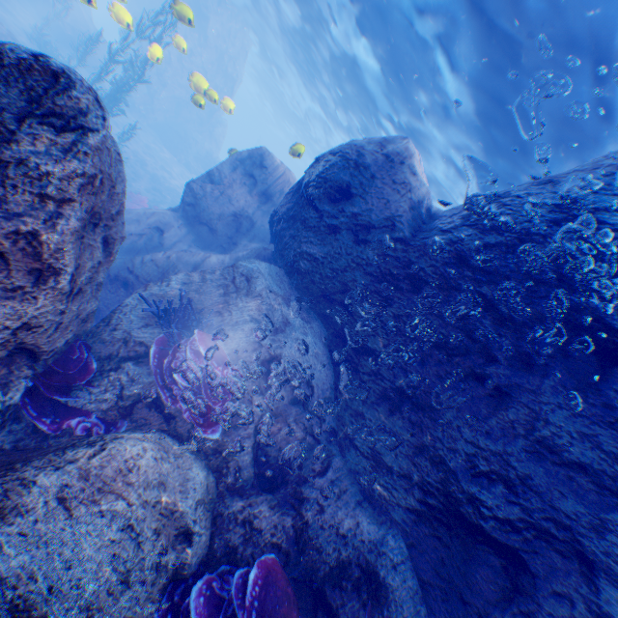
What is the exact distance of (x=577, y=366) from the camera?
3.96 m

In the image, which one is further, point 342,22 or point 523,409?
point 342,22

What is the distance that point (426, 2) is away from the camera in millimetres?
9297

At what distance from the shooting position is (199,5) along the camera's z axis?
25.8 m

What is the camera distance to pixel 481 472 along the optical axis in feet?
12.4

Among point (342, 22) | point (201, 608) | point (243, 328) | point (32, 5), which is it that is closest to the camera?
point (201, 608)

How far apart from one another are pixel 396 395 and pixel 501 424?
1.45 meters

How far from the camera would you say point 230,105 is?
12.5m

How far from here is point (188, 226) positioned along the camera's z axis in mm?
10188

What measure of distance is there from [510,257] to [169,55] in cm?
3256

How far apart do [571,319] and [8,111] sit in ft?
19.9

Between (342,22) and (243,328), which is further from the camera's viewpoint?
(342,22)

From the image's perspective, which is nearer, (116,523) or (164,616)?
(116,523)

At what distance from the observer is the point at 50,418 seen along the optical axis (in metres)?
3.32

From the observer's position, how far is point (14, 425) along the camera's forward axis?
323cm

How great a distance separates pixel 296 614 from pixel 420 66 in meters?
15.4

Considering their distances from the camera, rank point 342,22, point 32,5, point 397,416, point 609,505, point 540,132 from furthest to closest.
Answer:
point 32,5
point 342,22
point 540,132
point 397,416
point 609,505

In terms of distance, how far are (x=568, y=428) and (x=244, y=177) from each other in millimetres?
10382

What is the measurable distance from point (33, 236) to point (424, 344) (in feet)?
15.8

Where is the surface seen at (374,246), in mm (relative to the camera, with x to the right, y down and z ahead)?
(1158, -1106, 5488)

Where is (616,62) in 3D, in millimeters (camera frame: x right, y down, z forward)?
(6279, -5037, 6309)

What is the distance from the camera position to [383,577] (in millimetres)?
3738

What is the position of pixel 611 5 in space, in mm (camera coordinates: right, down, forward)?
(5641, -5659, 5758)
